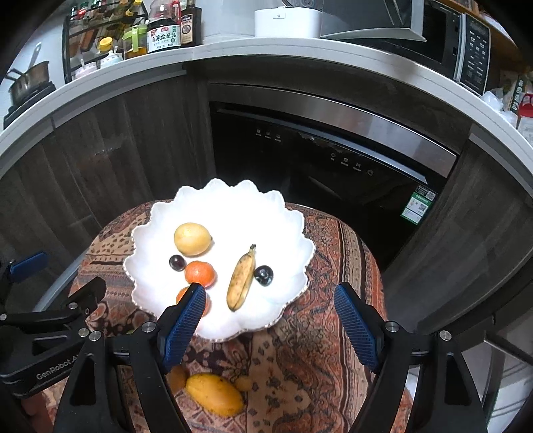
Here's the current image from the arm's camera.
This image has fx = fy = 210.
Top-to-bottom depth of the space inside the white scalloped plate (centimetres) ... 5.9
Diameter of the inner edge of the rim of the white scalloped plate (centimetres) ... 26.2
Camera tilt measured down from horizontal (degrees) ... 45
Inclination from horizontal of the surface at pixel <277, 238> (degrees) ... 38
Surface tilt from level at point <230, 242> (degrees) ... 11
